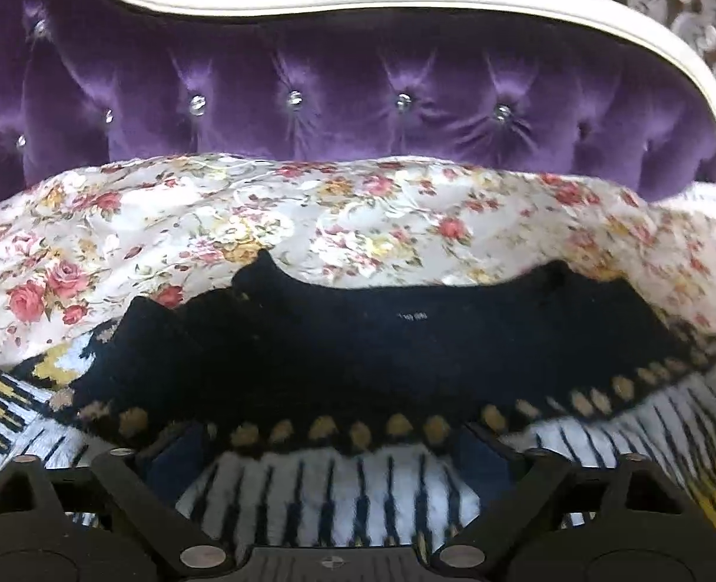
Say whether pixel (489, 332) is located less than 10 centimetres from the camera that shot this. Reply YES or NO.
NO.
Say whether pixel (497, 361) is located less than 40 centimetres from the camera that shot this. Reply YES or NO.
YES.
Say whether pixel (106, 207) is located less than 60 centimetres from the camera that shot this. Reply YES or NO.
YES.
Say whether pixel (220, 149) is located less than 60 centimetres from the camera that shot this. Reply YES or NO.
YES.
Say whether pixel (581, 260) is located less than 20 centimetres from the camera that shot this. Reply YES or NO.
NO.
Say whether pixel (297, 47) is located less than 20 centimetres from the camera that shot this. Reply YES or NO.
NO.
